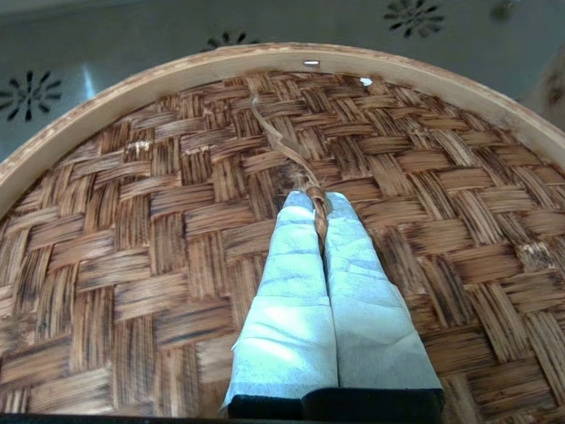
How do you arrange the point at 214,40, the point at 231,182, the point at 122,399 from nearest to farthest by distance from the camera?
the point at 122,399, the point at 231,182, the point at 214,40

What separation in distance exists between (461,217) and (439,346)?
5.4cm

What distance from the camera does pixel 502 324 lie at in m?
0.128

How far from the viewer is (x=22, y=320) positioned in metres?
0.131

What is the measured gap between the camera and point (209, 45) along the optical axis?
1.732 ft

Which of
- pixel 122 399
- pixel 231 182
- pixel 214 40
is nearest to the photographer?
pixel 122 399

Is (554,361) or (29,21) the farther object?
(29,21)

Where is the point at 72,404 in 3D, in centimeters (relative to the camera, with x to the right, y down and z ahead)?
(-6.4, 5.9, 11.5)

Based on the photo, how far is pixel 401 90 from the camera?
198 mm

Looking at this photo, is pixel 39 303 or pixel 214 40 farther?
pixel 214 40

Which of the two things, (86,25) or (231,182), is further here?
(86,25)

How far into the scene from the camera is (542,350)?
0.404 ft

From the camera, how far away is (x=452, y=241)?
146mm

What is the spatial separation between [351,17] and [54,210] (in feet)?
1.668

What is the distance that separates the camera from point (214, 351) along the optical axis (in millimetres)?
122

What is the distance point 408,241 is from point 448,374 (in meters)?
0.048

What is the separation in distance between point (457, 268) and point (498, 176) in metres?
0.050

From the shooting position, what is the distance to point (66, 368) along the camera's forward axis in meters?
0.121

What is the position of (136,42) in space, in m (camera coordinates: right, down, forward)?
(-0.200, -0.231, 0.525)

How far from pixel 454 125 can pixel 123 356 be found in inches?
6.64

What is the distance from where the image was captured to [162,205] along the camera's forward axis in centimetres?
15.7

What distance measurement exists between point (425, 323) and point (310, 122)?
0.105 m

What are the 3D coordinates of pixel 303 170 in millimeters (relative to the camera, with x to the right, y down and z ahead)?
(9, -17, 162)
